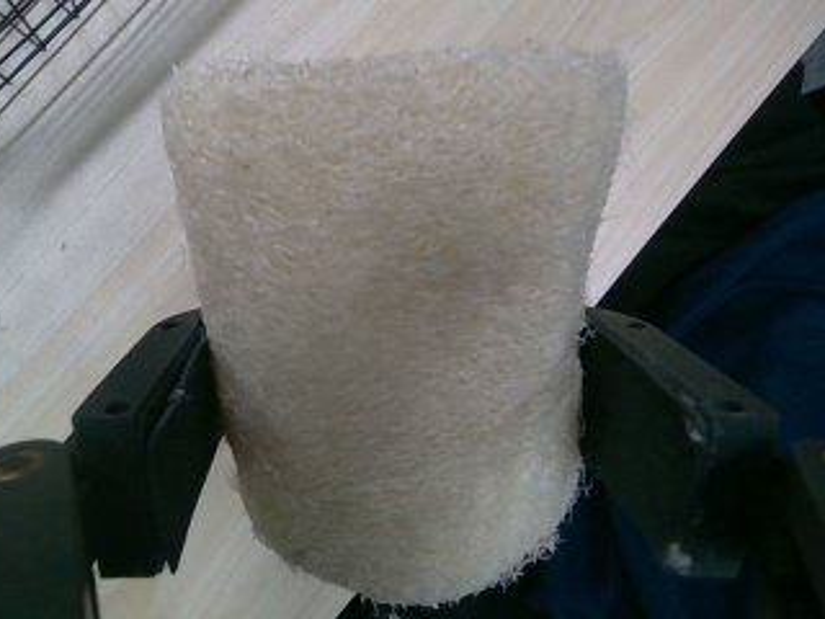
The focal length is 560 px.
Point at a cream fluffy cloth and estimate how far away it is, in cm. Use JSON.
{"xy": [393, 179], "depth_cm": 6.0}
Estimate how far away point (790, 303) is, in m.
0.282
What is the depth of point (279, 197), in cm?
6.2
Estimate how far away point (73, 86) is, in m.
0.164
